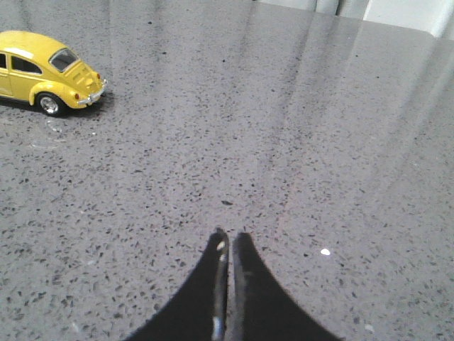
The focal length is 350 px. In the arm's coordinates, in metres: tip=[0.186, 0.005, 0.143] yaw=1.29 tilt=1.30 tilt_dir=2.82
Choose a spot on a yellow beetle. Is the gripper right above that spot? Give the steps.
Yellow beetle: pixel (43, 74)
Spot straight below the gripper: (217, 337)
Error right in the picture ≈ -0.122 m
Error up in the picture ≈ 0.154 m
Picture right, in the arm's axes = (cos(yaw), sin(yaw)) = (cos(1.29), sin(1.29)) = (0.277, 0.961)
Picture up, in the arm's axes = (-sin(yaw), cos(yaw)) = (-0.961, 0.277)
Move = error right × picture right + error up × picture up = -0.122 × (0.277, 0.961) + 0.154 × (-0.961, 0.277) = (-0.182, -0.075) m
New position = tip + move = (0.186, 0.005) + (-0.182, -0.075) = (0.004, -0.070) m
Length of the move = √((-0.182)² + (-0.075)²) = 0.197 m
Lined up (within 0.02 m)? 0.197 ≥ 0.02, so no
